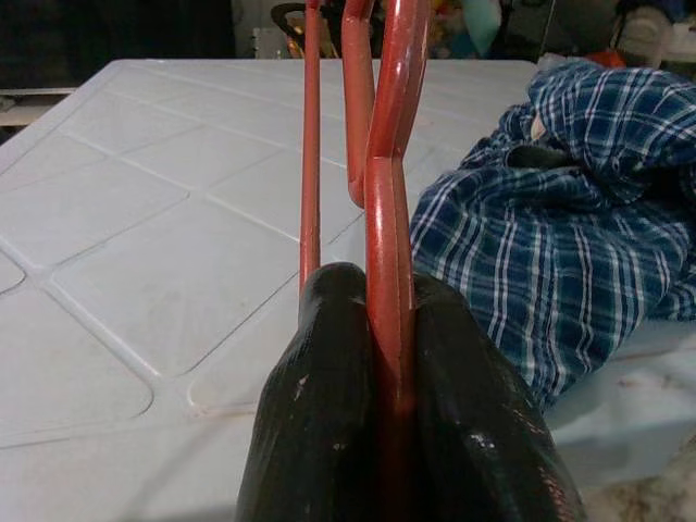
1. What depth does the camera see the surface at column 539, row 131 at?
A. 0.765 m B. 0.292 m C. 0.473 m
B
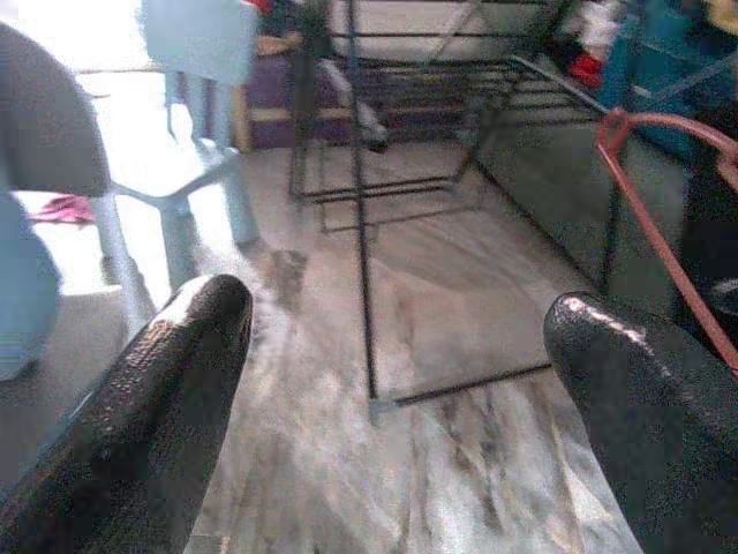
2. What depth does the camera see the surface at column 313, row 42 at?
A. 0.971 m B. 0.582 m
A
